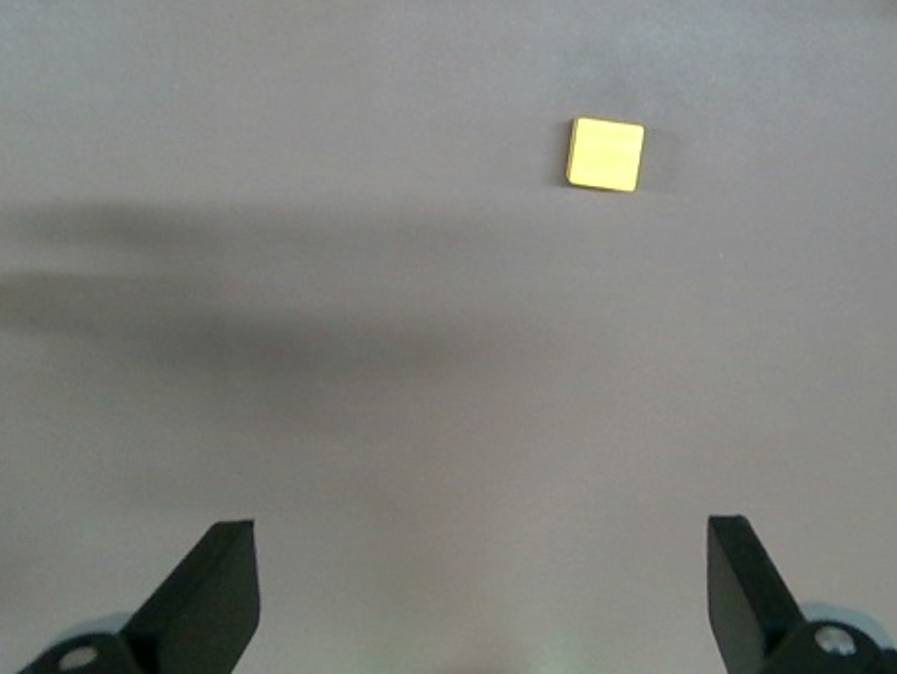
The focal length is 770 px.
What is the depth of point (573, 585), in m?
0.691
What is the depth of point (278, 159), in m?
0.619
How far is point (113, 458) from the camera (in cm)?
66.9
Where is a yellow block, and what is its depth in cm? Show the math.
Pixel: (604, 151)
Opposite edges: (571, 150), (638, 159)
Apparent size = √((638 - 571)² + (159 - 150)²) = 68 px
True size ≈ 5.0 cm
Depth = focal length · true size / apparent size = 770 · 5.0 / 68 = 56.6 cm
